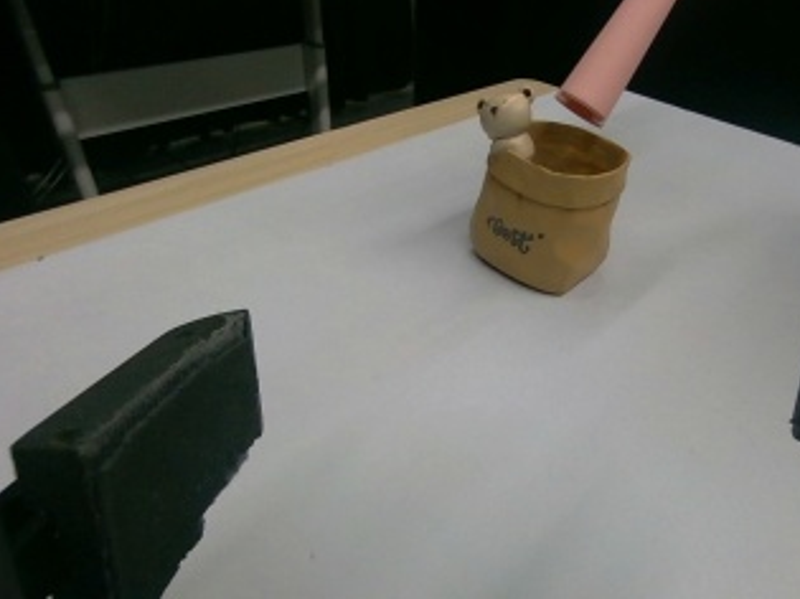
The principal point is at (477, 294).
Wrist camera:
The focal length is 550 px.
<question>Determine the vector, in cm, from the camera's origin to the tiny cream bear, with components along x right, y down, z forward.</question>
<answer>1.5, -9.6, 28.8</answer>
